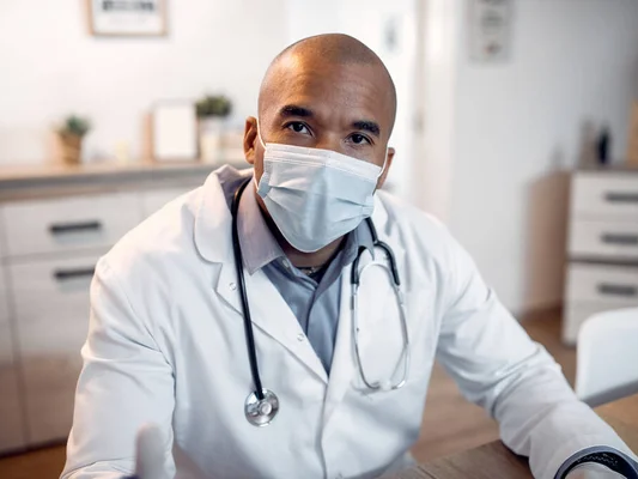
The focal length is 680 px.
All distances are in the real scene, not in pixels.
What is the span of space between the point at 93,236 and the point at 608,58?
2652mm

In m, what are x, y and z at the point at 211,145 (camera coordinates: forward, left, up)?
(2.61, 0.41, 0.36)

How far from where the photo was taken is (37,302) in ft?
7.27

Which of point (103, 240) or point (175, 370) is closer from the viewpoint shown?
point (175, 370)

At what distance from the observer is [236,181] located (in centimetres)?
127

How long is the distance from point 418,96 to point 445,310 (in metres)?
2.17

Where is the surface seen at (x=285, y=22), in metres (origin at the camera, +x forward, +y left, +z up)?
(2.89, 0.14, 0.92)

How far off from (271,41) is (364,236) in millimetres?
1882

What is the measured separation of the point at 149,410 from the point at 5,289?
4.58ft

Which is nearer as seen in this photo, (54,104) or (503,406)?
(503,406)

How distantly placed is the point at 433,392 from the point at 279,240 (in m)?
1.72

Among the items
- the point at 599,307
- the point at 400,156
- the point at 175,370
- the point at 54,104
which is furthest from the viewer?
the point at 400,156

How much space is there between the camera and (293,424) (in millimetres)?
1109

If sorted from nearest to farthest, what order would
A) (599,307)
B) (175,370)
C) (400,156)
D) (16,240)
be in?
(175,370), (16,240), (599,307), (400,156)

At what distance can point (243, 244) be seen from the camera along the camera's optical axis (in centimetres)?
112

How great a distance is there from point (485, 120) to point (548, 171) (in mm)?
507

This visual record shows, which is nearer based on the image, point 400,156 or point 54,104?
point 54,104

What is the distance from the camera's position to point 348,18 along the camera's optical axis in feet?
11.8

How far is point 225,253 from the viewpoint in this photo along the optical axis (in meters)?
1.12

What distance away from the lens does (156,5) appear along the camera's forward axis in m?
2.63

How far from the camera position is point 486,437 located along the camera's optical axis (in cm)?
232

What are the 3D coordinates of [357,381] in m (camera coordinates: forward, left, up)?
(1.15, -0.06, -0.24)

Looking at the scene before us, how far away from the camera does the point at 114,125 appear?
267cm
